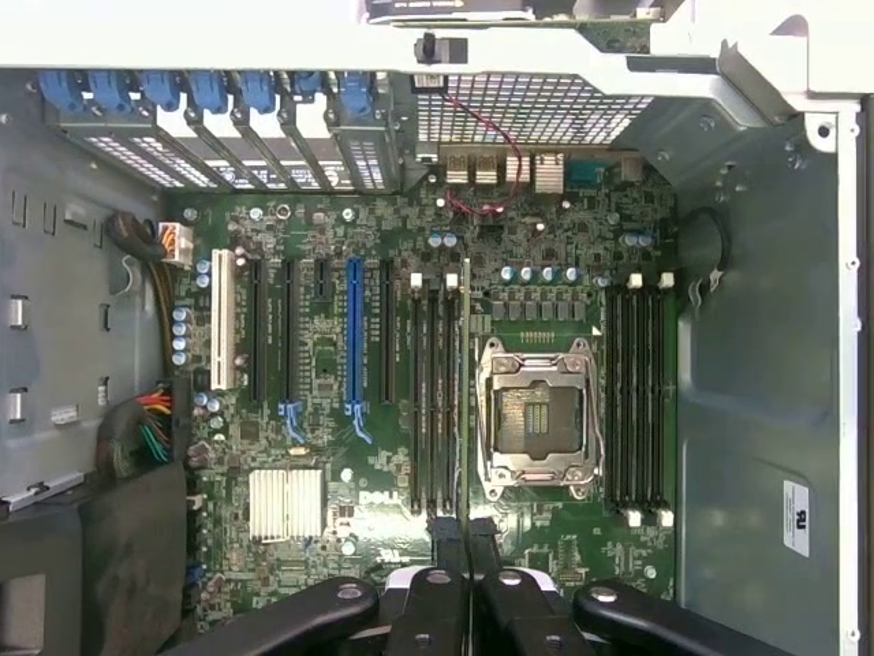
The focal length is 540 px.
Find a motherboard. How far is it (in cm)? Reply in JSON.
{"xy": [404, 358], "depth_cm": 34.2}
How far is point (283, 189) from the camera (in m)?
0.34
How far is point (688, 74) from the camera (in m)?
0.21
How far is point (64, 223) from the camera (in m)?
0.25
